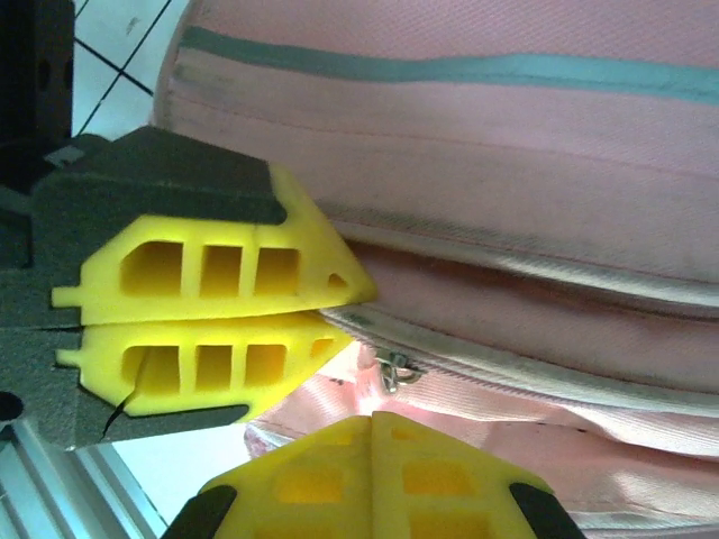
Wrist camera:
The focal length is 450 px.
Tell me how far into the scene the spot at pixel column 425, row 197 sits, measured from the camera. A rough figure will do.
Approximately 12 cm.
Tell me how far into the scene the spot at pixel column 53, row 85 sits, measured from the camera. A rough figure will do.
Approximately 10 cm.
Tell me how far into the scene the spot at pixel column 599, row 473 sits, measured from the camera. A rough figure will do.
Approximately 12 cm.
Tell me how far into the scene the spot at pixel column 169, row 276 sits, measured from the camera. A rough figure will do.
Approximately 8 cm.
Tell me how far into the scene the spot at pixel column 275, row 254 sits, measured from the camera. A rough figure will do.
Approximately 9 cm.
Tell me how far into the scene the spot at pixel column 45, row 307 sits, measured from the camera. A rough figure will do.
Approximately 7 cm.
